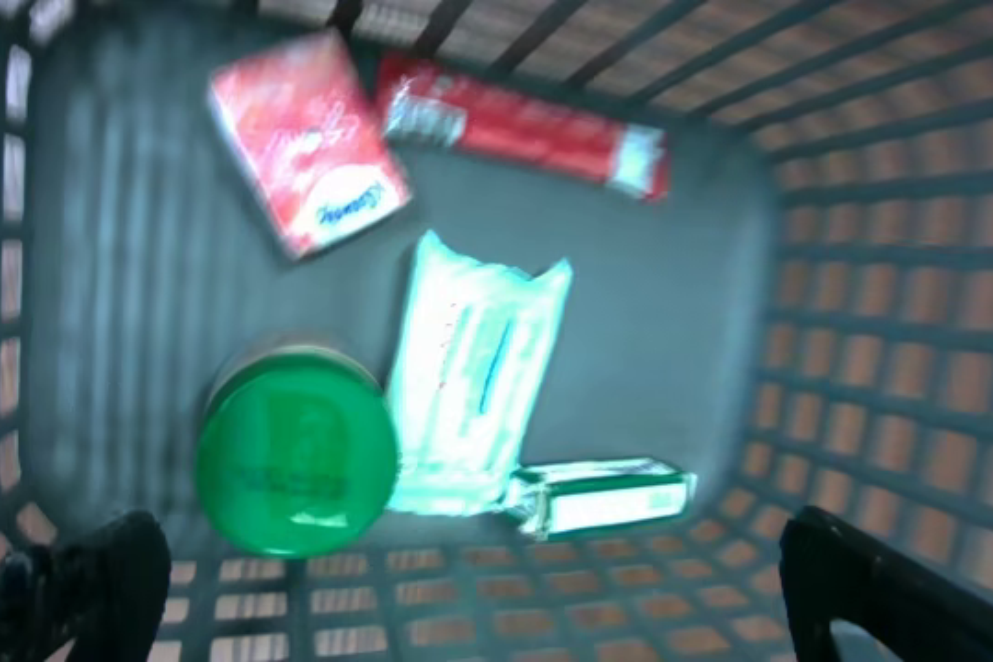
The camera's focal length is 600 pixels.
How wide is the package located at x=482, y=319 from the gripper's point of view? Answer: I'd say 6.8 centimeters.
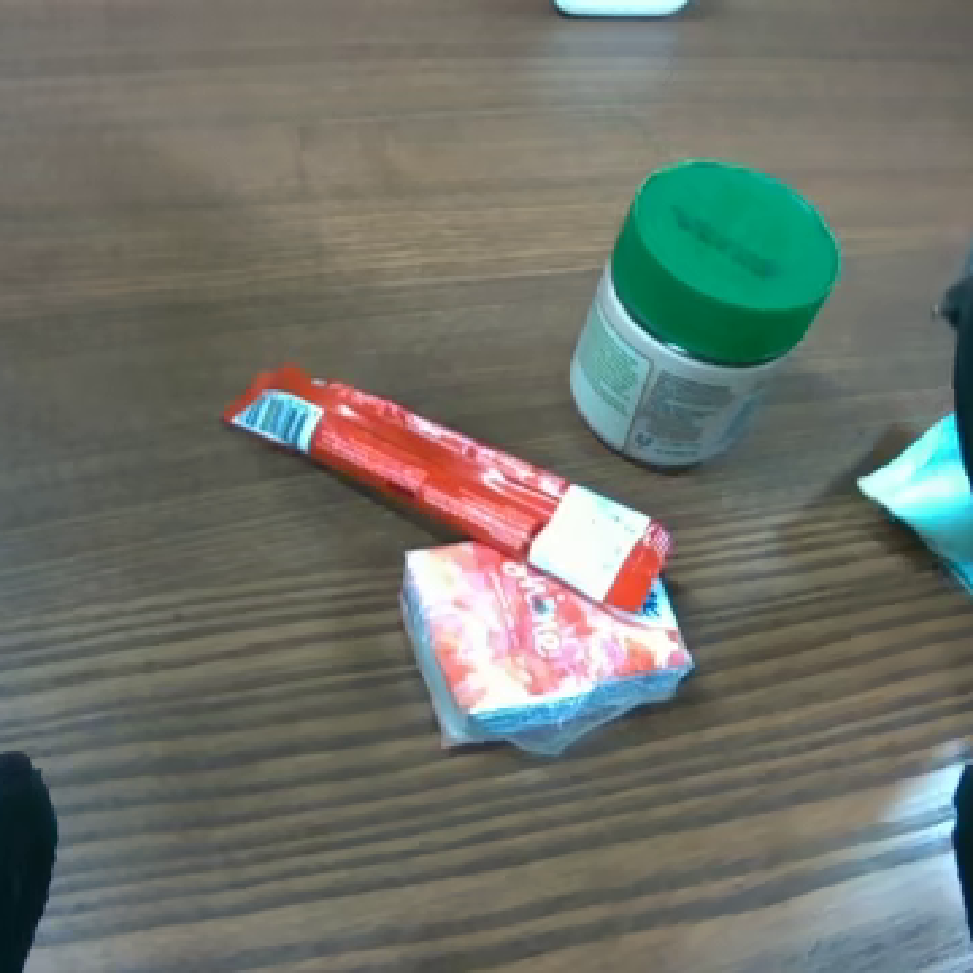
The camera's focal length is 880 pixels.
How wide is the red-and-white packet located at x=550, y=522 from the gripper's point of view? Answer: I'd say 2.5 centimeters.
